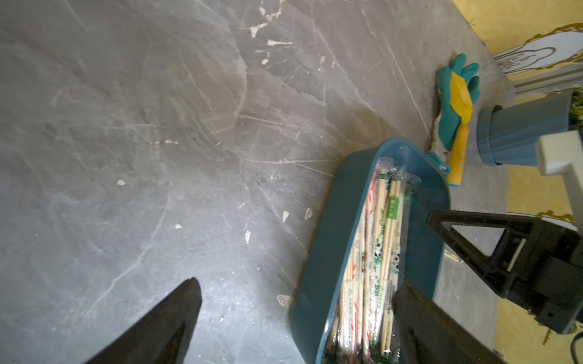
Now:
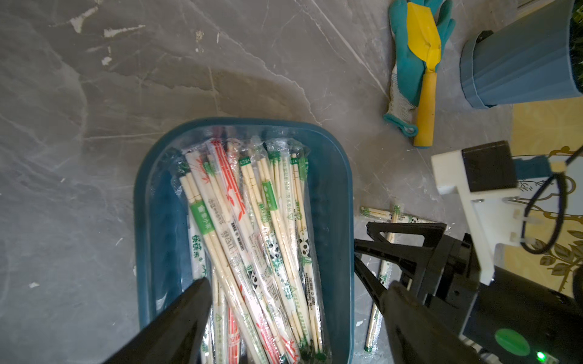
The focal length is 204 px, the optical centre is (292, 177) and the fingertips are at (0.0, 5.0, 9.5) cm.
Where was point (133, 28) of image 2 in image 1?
[285, 43]
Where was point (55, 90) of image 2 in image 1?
[230, 74]
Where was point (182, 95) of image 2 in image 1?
[305, 99]
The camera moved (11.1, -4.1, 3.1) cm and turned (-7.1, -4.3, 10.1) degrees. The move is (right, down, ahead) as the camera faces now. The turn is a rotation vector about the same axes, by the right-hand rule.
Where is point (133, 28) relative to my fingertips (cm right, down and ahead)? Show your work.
Match in image 1: (285, 43)
Lens distortion: small
Corrected for the turn = (285, 43) rotated by (7.1, 4.3, -10.1) degrees = (272, 7)
Parallax in x = 272 - 133 = 139 px
Pixels from centre = 272 - 292 = -20 px
Depth = (focal length * move right - pixels from centre * move ahead) / parallax = (204 * 11.1 - (-20) * 3.1) / 139 = (2264.4 - (-62)) / 139 = 2326.4 / 139 = 16.7 cm
Right of the camera ~ -13.1 cm
Down from the camera ~ -11.5 cm
Offset = (right, down, depth) - fingertips = (-13.1, -11.5, 16.7) - (0.0, 5.0, 9.5) = (-13.1, -16.5, 7.2) cm
Would the fingertips close on that exact spot? no
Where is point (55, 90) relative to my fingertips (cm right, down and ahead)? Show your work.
Match in image 1: (230, 74)
Lens distortion: small
Corrected for the turn = (230, 74) rotated by (7.1, 4.3, -10.1) degrees = (223, 55)
Parallax in x = 223 - 55 = 168 px
Pixels from centre = 223 - 292 = -69 px
Depth = (focal length * move right - pixels from centre * move ahead) / parallax = (204 * 11.1 - (-69) * 3.1) / 168 = (2264.4 - (-213.9)) / 168 = 2478.3 / 168 = 14.8 cm
Right of the camera ~ -17.3 cm
Down from the camera ~ -5.9 cm
Offset = (right, down, depth) - fingertips = (-17.3, -5.9, 14.8) - (0.0, 5.0, 9.5) = (-17.3, -10.9, 5.3) cm
Would the fingertips close on that exact spot? no
